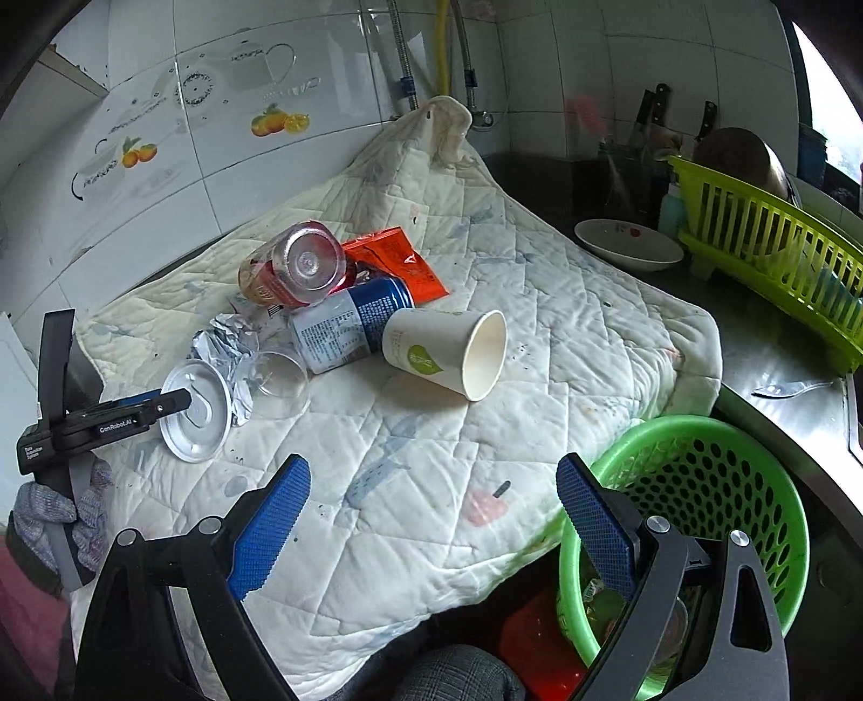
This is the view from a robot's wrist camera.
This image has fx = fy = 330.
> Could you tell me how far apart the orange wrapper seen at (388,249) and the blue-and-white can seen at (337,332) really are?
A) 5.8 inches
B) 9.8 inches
A)
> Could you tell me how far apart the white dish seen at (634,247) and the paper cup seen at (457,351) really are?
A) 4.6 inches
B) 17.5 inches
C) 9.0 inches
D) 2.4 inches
B)
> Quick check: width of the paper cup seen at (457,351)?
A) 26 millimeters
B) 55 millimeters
B)
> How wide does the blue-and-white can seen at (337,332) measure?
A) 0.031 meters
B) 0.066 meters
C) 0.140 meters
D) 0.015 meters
B)
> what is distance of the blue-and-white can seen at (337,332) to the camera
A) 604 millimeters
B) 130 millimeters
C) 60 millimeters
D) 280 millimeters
D)
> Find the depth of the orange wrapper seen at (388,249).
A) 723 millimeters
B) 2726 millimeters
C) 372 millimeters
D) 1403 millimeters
C)
